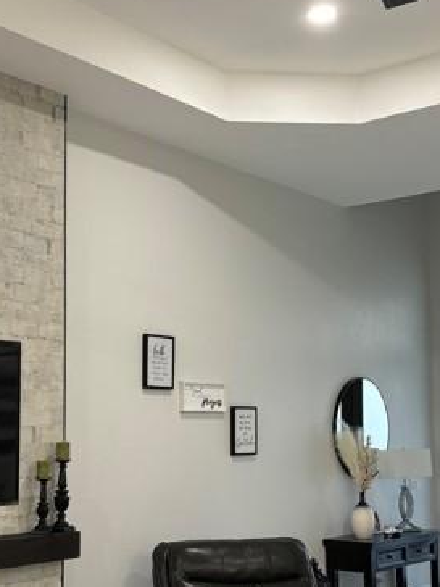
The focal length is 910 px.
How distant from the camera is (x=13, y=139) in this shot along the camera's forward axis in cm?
469

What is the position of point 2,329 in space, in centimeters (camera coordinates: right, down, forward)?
(-107, 18, 449)

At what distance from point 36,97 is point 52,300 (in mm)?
1064

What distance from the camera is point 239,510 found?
19.6 ft

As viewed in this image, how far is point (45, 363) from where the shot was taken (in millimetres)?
4688

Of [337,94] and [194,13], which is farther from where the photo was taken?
[337,94]

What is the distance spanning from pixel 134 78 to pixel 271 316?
89.1 inches

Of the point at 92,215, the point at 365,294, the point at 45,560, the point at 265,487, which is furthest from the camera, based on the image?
the point at 365,294

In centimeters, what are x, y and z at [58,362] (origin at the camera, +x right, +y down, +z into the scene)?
(-85, 36, 476)

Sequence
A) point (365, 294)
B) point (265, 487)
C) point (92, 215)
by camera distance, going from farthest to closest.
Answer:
point (365, 294), point (265, 487), point (92, 215)

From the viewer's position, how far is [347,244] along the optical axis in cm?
744

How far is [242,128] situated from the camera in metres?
5.46

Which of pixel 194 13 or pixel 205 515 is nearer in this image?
pixel 194 13

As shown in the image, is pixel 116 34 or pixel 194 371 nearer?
pixel 116 34

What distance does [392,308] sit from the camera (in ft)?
25.9

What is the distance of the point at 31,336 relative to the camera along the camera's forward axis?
4.63 metres

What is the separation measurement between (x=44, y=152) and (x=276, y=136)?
1.49m

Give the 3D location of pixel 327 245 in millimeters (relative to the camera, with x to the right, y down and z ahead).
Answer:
(841, -364, 7204)

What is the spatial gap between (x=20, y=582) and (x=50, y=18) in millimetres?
2716

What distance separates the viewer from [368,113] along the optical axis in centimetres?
539

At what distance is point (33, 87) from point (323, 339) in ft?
10.3

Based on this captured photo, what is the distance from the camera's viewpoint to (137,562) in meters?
5.17

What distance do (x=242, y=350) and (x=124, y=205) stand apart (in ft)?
4.49
